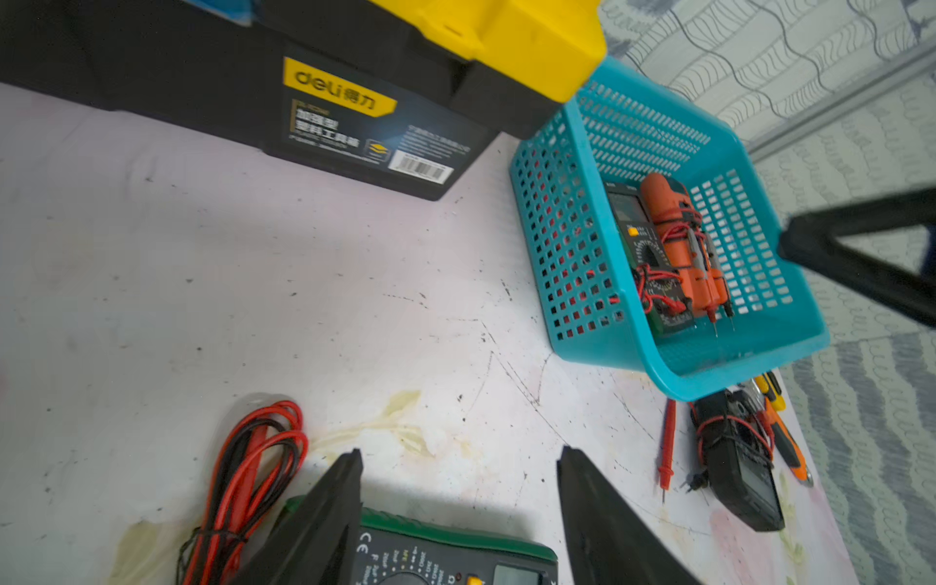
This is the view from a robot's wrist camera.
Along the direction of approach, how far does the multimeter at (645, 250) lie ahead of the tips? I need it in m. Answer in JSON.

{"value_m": 0.269}

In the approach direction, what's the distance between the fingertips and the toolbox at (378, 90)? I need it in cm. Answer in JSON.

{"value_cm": 13.2}

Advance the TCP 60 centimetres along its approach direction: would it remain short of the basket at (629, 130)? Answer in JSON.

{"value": false}

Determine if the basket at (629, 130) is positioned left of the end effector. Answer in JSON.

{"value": false}

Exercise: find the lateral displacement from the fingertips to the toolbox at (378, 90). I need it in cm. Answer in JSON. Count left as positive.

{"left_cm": 4.3}

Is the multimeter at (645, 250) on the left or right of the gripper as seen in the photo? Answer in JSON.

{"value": "right"}

